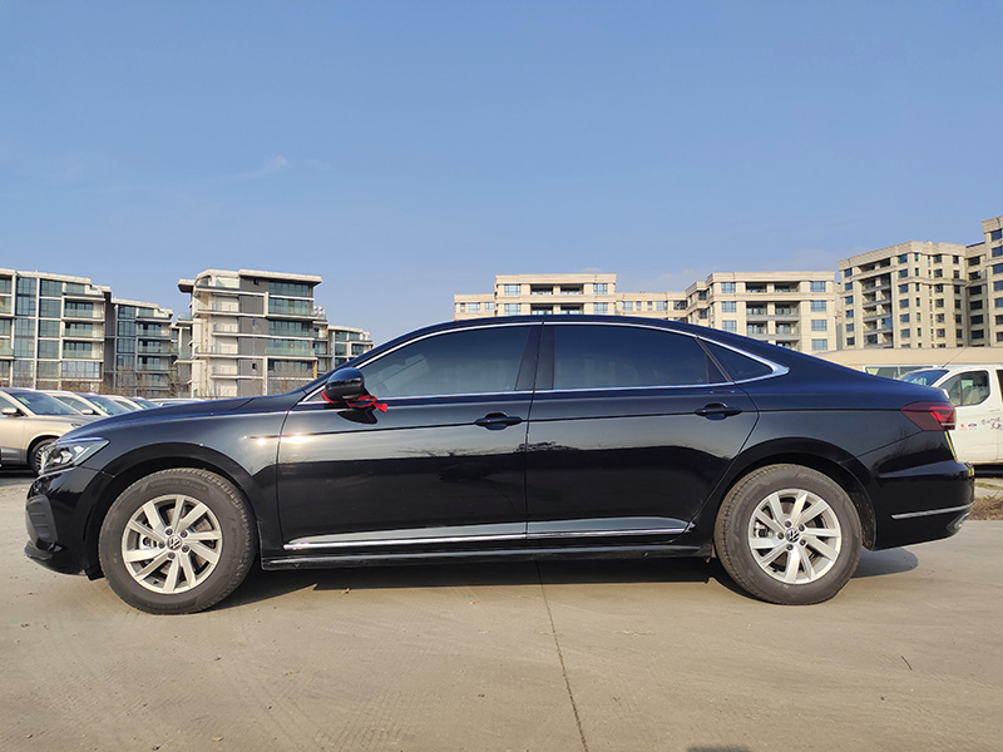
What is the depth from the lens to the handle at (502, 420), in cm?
336.0
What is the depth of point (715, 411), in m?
3.38
